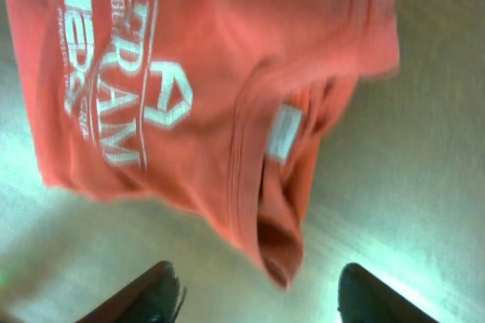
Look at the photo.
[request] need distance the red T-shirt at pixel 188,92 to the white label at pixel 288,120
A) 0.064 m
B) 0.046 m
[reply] A
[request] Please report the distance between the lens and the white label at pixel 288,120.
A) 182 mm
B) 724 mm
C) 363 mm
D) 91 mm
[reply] A
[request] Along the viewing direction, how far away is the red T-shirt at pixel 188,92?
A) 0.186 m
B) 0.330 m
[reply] A
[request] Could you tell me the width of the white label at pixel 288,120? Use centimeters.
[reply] 1.4 cm
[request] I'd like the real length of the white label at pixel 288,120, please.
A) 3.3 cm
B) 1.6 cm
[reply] A
